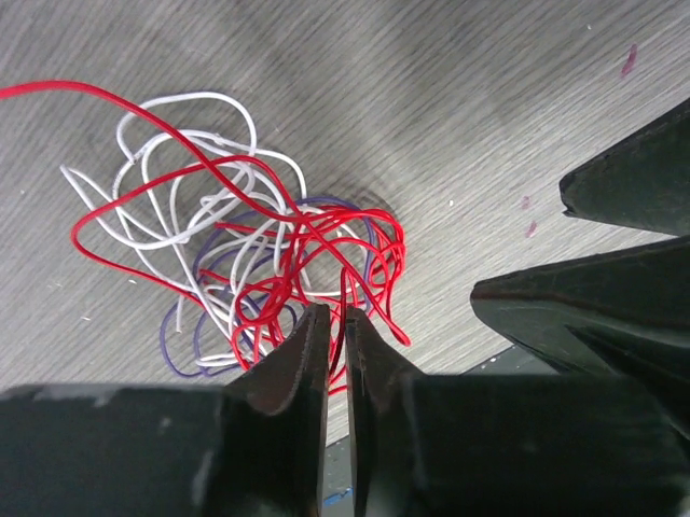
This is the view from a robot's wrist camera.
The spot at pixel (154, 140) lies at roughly 5.9 inches from the camera.
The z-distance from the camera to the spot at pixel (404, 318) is 8.6 inches.
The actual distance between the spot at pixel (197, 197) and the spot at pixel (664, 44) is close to 7.1 inches.
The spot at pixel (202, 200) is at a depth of 6.5 inches.
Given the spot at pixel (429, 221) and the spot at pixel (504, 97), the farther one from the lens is the spot at pixel (429, 221).
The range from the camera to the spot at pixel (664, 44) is 5.8 inches.
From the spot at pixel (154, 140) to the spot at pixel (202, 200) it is 1.1 inches.
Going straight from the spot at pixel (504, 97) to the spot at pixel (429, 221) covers 2.2 inches.
